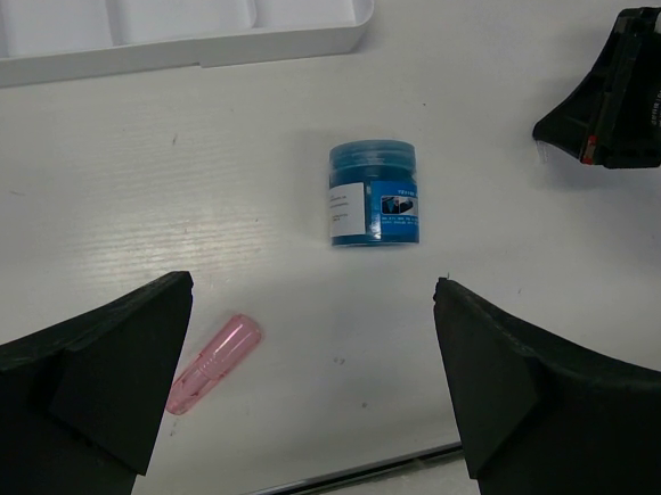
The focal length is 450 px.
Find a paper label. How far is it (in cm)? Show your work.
Location: (375, 196)
Opposite edges: (394, 235), (395, 182)
Size in pixels = √((395 − 394)² + (235 − 182)²) = 53 px
Real size ≈ 3.6 cm
Distance from the camera = focal length × real size / size in pixels = 450 × 3.6 / 53 = 30.6 cm
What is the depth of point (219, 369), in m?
0.325
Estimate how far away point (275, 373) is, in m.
0.340
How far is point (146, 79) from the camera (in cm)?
34.1
